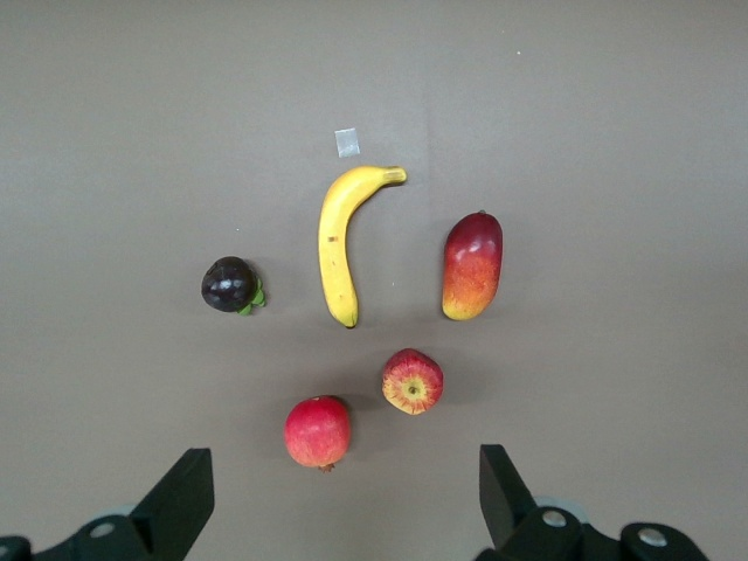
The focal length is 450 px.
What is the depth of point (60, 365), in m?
0.561
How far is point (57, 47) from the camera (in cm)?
50.5
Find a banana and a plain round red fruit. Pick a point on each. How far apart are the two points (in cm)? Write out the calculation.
Banana: pixel (359, 181), depth ≈ 49.2 cm
Plain round red fruit: pixel (318, 426), depth ≈ 50.3 cm
Difference across the image ≈ 27.3 cm
Depth difference = 50.3 − 49.2 = 1.1 cm
Straight-line distance = √(difference across the image² + depth difference²) = √(27.3² + 1.1²) = 27.3 cm
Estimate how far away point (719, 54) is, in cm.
49.5
